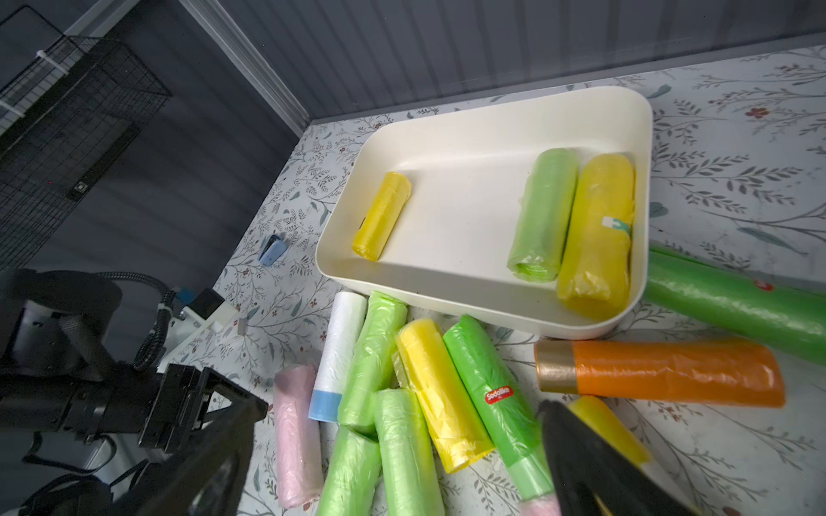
[request] Suppose a straight sweep across the picture passes the boxed green roll at column 488, row 380 and then the orange roll at column 727, row 371. Does it end on the right or left side?
[reply] right
[request] Would tapping the small yellow roll at column 592, row 284 from the right move it closer to the middle of the image?
[reply] yes
[request] Sweeping upward from the bottom border of the picture, would the orange roll at column 727, row 371 be reached before the small yellow roll at column 592, row 284?
[reply] yes
[request] Measuring in pixels up from the bottom edge of the photo, is the small yellow roll at column 592, row 284 at a lesser height than the orange roll at column 727, row 371?
[reply] no
[request] If a bug swapped left and right in a detector, which object would it wrongly call the right one, the boxed green roll at column 488, row 380 or the orange roll at column 727, row 371?
[reply] the boxed green roll
[request] Facing the lens head-on, would the small yellow roll at column 592, row 284 be off to your right or left?
[reply] left
